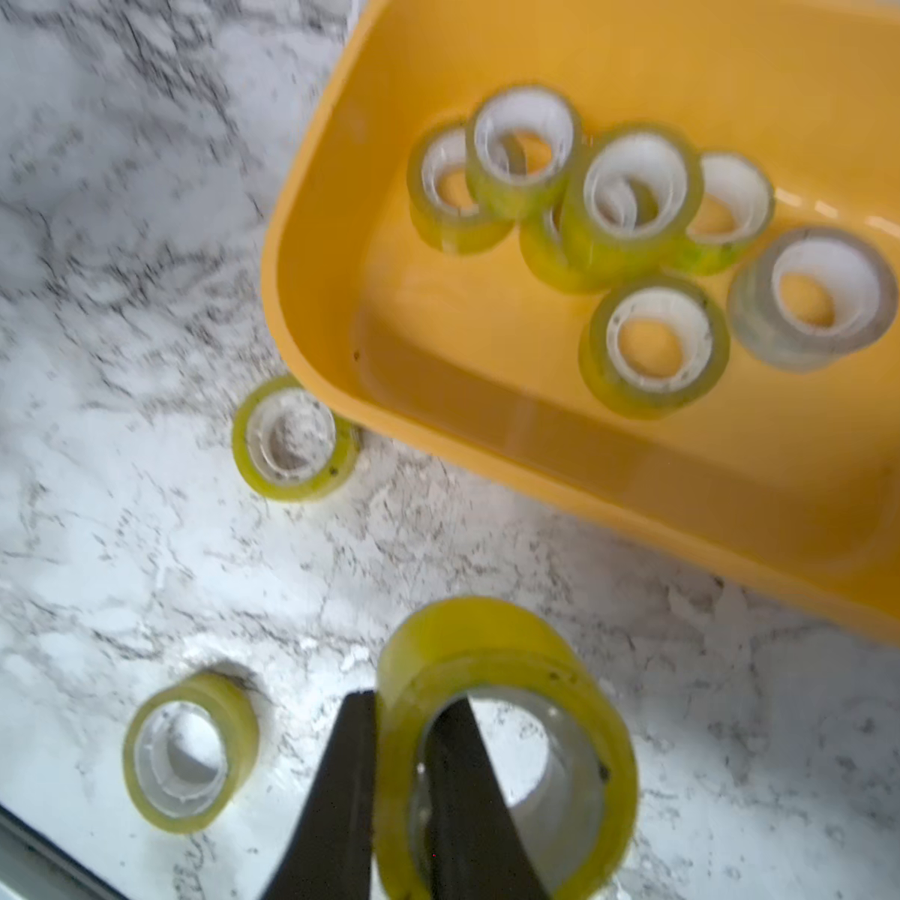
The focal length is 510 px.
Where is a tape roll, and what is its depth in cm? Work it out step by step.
Pixel: (187, 776)
Endpoints: (138, 710), (237, 788)
Span in the image = √((237 − 138)² + (788 − 710)²) = 126 px
Actual span ≈ 4.6 cm
Distance from the camera = focal length × actual span / span in the image = 510 × 4.6 / 126 = 18.6 cm
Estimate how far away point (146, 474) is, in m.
0.222
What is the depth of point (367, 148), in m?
0.193
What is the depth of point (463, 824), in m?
0.065
